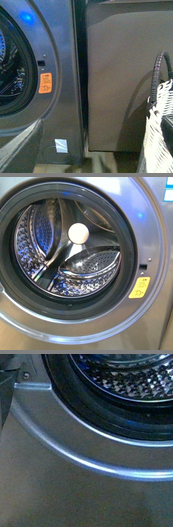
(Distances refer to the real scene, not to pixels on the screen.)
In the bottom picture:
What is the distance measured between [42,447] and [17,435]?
0.158 feet

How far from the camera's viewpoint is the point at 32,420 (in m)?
0.46

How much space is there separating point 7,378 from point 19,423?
10.8 cm

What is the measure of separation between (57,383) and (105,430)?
0.12 m

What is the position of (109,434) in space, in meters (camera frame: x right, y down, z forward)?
(0.037, -0.011, 0.491)

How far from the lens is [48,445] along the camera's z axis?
1.592 ft

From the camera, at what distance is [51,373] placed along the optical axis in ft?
1.35

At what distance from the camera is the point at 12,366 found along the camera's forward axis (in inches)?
14.31

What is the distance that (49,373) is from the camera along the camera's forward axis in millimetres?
414

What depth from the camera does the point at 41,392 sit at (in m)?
0.42

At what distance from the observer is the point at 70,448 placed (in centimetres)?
50.1

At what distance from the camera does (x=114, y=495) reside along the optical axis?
1.907ft

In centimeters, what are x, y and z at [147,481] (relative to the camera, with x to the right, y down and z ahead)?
(11.1, 7.4, 55.5)

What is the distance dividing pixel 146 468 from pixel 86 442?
126 millimetres

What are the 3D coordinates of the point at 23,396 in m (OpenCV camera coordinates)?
(-0.094, -0.066, 0.424)

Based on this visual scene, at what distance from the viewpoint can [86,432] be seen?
0.48 meters
